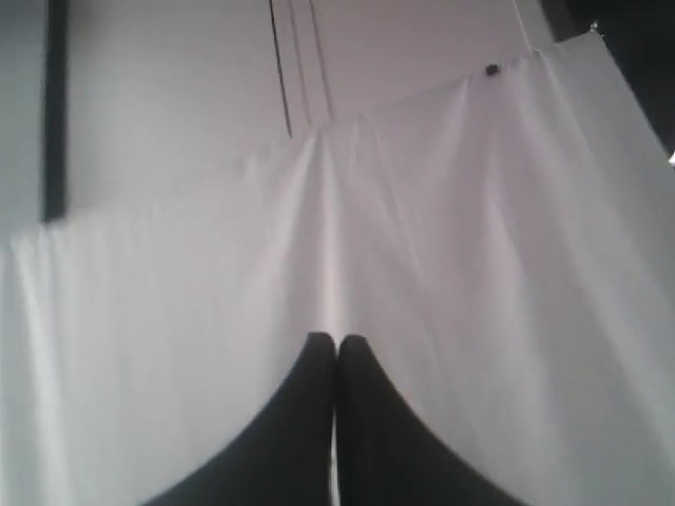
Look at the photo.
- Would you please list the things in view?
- White cloth, dark gripper fingers, pale wall, dark strips
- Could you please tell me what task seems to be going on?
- No clear task is visible; the gripper is simply facing a hanging white cloth.
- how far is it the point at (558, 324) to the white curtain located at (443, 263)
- Around 3.6in, point to point.
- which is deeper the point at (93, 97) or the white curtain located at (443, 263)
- The point at (93, 97) is deeper.
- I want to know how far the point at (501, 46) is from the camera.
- I'd say 20.1in.
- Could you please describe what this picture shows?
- A large pale cloth hangs like a curtain in front of a light wall, with two dark pointed gripper fingers rising from the bottom of the view.
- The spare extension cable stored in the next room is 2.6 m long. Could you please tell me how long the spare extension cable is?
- The spare extension cable is 2.6 m long.
